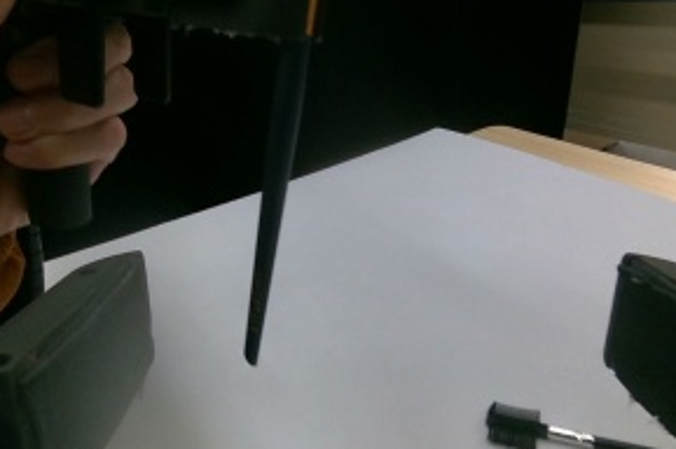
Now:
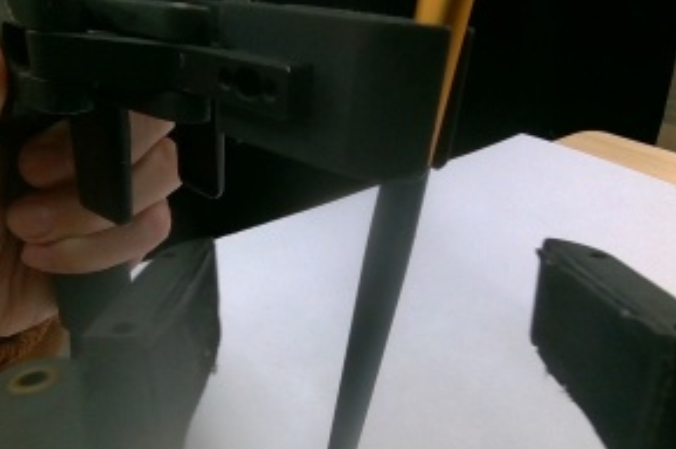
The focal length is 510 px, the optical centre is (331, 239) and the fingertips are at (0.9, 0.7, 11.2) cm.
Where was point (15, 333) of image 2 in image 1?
out of view
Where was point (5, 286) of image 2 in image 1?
out of view
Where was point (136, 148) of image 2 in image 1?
[107, 60]
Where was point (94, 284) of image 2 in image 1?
[57, 195]
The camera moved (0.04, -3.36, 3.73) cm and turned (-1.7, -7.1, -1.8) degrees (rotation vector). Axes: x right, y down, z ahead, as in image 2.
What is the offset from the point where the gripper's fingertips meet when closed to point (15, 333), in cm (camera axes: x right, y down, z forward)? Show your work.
Same point in image 1: out of view, so can't triangulate
Depth: about 18.0 cm
Right of the camera = (x - centre x) * depth / focal length = (15 - 331) * 18.0 / 510 = -11.2 cm
Down from the camera = (y - centre y) * depth / focal length = (333 - 239) * 18.0 / 510 = 3.3 cm
From the fingertips = (right, down, depth) - fingertips = (-11.2, 3.3, 18.0) - (0.9, 0.7, 11.2) = (-12.1, 2.6, 6.8) cm
Between the fingers? no
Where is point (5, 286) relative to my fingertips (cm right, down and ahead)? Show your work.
Same point in image 1: out of view, so can't triangulate
Depth: about 16.5 cm
Right of the camera = (x - centre x) * depth / focal length = (5 - 331) * 16.5 / 510 = -10.5 cm
Down from the camera = (y - centre y) * depth / focal length = (286 - 239) * 16.5 / 510 = 1.5 cm
From the fingertips = (right, down, depth) - fingertips = (-10.5, 1.5, 16.5) - (0.9, 0.7, 11.2) = (-11.4, 0.8, 5.3) cm
Between the fingers? no
